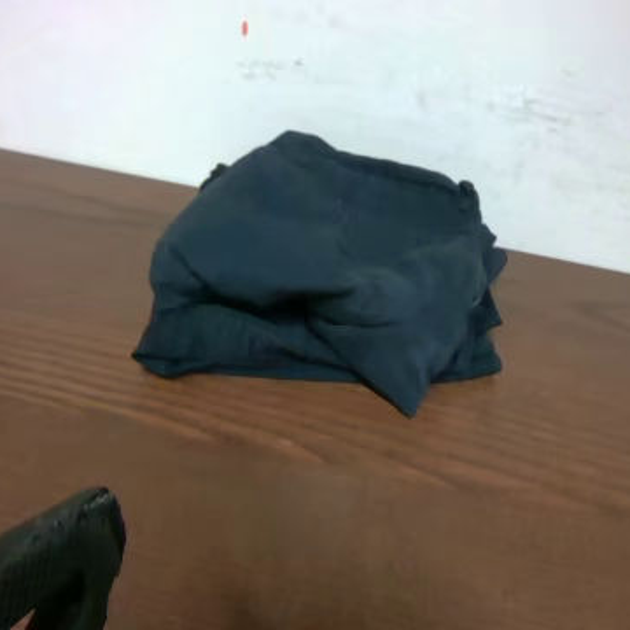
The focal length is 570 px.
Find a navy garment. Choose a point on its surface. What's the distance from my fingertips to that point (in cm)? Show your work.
Where the fingertips would meet: pixel (387, 517), depth ~ 9.5 cm
Navy garment: pixel (328, 261), depth ~ 36.1 cm
Forward = object depth - fingertip depth = 36.1 - 9.5 = 26.6 cm
Right of the fingertips ~ -4.0 cm
Down from the fingertips ~ -6.9 cm
Total distance = sqrt(forward**2 + right**2 + down**2) = sqrt(26.6**2 + (-4.0)**2 + (-6.9)**2) = 27.8 cm
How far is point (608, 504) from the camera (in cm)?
32.8
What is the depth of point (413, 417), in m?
0.362
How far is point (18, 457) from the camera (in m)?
0.283
